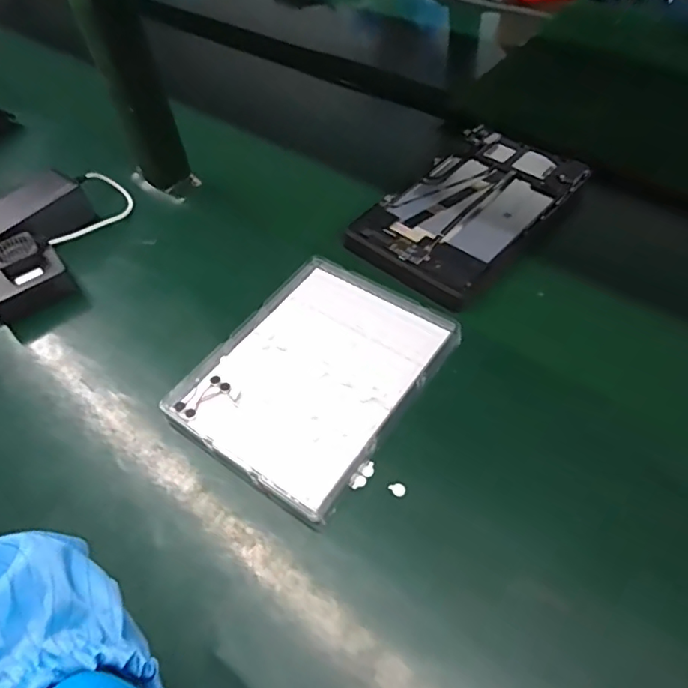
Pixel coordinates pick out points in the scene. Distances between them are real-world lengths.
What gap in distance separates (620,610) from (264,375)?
12.14 inches

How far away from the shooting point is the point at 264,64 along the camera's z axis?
1.023m

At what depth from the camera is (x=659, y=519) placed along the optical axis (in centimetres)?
37.6

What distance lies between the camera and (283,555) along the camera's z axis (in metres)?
0.380

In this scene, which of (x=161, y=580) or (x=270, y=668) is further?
(x=161, y=580)

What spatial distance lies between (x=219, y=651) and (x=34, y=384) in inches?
11.78

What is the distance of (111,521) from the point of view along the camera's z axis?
40.1 cm

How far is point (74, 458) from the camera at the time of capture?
0.442m

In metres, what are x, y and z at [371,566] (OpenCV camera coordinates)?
(0.019, 0.155, 0.374)

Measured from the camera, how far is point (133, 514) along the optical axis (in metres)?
0.403

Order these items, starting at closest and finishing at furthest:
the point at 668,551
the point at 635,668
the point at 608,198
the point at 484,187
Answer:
the point at 635,668, the point at 668,551, the point at 484,187, the point at 608,198

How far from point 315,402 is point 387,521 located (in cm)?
11.1

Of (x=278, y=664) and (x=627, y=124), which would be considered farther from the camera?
(x=627, y=124)

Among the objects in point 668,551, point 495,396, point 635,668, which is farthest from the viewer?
point 495,396

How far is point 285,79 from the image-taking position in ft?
3.396

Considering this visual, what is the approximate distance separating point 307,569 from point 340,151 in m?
0.901

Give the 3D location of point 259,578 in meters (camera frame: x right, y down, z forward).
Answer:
(-0.058, 0.161, 0.369)

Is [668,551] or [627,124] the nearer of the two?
[668,551]

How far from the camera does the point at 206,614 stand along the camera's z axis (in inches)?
13.90

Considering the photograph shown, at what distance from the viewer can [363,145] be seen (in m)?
1.077

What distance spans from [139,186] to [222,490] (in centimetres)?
42.9

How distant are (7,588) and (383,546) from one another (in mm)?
271

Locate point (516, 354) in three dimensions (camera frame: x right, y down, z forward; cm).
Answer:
(15.8, 1.0, 49.2)
